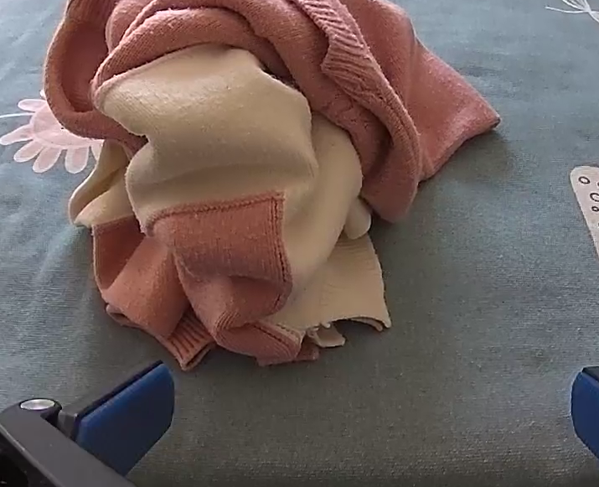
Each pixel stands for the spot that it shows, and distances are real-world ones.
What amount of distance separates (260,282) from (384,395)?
79 mm

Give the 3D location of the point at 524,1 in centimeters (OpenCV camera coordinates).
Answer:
(21.0, -23.2, 53.5)

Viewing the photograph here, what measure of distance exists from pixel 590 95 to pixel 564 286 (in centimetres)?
18.6

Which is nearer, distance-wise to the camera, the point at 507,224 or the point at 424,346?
the point at 424,346

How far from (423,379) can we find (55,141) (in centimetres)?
31.7

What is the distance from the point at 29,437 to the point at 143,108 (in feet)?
0.557

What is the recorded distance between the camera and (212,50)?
10.15 inches

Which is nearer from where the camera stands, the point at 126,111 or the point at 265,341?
the point at 126,111

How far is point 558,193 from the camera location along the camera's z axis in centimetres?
35.5

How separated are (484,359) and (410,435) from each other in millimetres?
54

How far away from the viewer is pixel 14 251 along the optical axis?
1.183 feet

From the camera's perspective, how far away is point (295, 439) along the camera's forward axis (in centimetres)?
26.6

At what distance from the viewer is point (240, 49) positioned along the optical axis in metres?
0.269

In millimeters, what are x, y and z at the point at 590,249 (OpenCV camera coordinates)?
(162, 4, 322)

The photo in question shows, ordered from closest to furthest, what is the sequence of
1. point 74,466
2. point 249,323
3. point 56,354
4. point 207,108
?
point 74,466 < point 207,108 < point 249,323 < point 56,354

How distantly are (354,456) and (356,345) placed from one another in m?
0.058

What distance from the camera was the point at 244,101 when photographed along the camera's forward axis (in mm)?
238

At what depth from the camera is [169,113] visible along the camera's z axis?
0.230 meters

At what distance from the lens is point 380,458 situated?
0.257 m

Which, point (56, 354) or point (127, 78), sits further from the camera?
point (56, 354)

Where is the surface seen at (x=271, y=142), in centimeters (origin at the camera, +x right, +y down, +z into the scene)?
(-1.1, -3.9, 24.2)

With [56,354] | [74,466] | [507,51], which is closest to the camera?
[74,466]

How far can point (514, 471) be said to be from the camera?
245 millimetres
